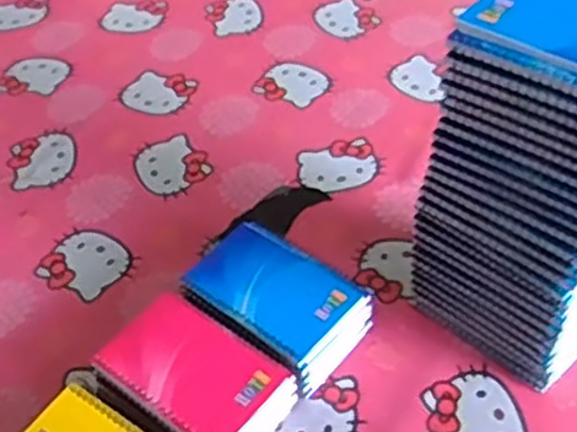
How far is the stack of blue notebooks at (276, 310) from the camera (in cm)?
68.8
